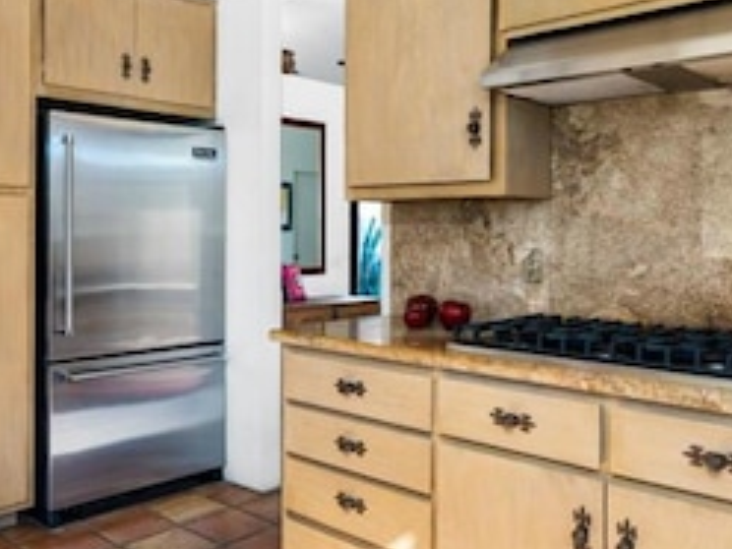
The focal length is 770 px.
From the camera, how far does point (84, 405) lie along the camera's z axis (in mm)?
3306

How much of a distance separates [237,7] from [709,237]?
2.51 metres

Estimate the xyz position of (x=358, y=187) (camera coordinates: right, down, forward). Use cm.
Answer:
(-4, -33, 283)

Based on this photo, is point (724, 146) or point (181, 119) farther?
point (181, 119)

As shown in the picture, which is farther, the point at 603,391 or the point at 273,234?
the point at 273,234

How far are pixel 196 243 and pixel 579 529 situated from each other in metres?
2.32

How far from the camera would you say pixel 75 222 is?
10.6 ft

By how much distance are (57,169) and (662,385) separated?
2.50m

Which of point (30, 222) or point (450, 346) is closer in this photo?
point (450, 346)

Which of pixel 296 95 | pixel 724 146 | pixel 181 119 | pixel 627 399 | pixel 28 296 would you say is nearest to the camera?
pixel 627 399

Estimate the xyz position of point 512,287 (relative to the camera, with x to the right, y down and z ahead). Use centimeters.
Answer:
(51, 4, 282)

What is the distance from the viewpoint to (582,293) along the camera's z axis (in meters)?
2.63

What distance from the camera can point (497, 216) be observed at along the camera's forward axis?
113 inches

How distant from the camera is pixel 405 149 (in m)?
2.67

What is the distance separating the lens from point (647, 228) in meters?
2.47

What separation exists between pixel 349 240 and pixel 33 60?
435 centimetres

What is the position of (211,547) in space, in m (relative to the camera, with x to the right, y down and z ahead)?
(-0.62, 1.06, 3.08)

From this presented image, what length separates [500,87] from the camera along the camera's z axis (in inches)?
91.6

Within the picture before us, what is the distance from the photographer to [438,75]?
2.57 m

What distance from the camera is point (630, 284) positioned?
2522mm

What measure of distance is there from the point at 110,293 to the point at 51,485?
83cm

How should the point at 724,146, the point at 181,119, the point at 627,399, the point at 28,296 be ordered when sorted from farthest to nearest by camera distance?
1. the point at 181,119
2. the point at 28,296
3. the point at 724,146
4. the point at 627,399

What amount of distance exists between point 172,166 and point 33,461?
4.68 feet
